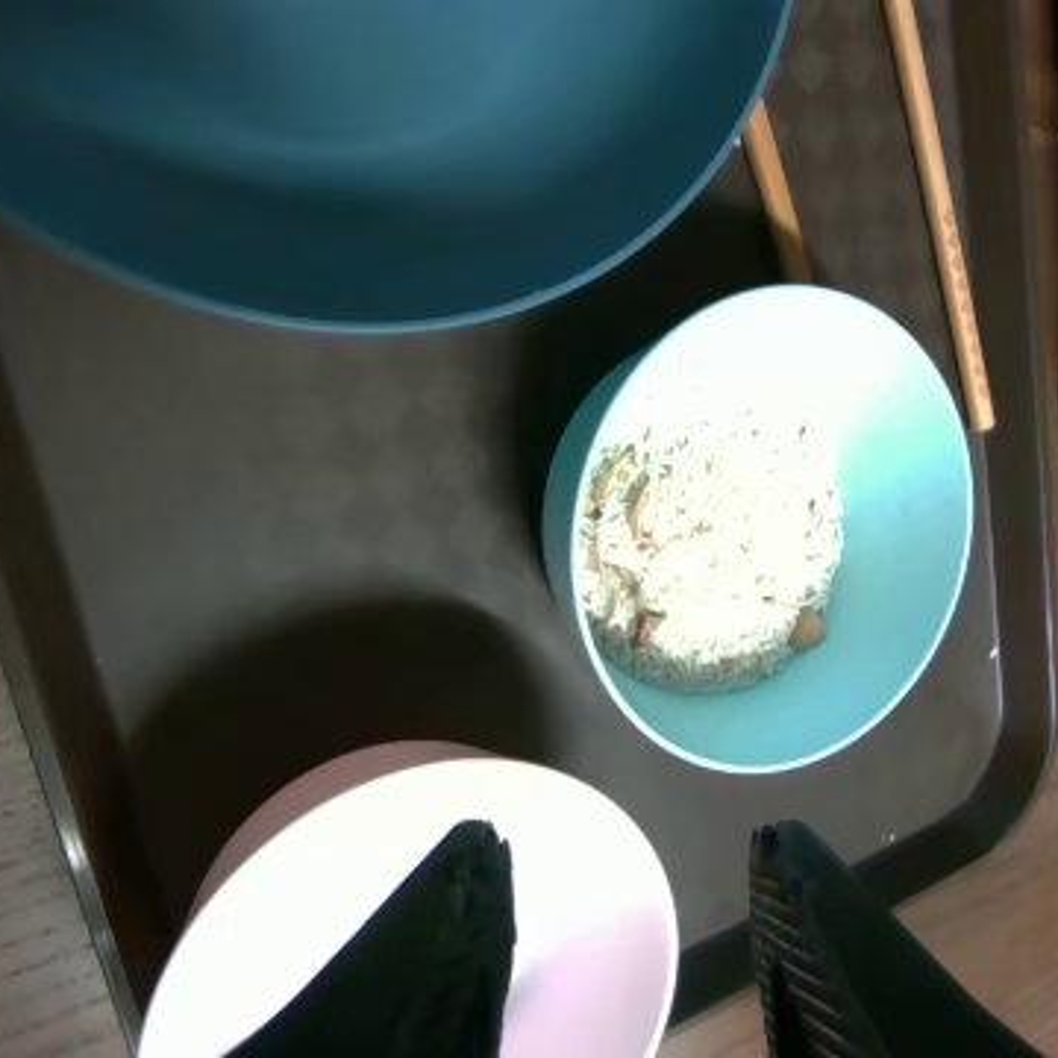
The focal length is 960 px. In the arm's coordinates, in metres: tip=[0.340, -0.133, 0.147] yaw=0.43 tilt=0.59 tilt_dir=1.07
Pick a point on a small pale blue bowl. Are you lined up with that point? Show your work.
Small pale blue bowl: pixel (794, 348)
Spot straight below the gripper: (316, 601)
Error right in the image ~ 0.118 m
Error up in the image ~ 0.063 m
Image right, in the arm's axes = (cos(yaw), sin(yaw)) = (cos(0.43), sin(0.43)) = (0.909, 0.417)
Image up, in the arm's axes = (-sin(yaw), cos(yaw)) = (-0.417, 0.909)
Move = error right * image right + error up * image up = 0.118 * (0.909, 0.417) + 0.063 * (-0.417, 0.909) = (0.081, 0.106) m
Target = tip + move = (0.340, -0.133) + (0.081, 0.106) = (0.421, -0.027) m
Length of the move = sqrt(0.081**2 + 0.106**2) = 0.133 m
Lined up (within 0.02 m)? 0.133 >= 0.02, so no
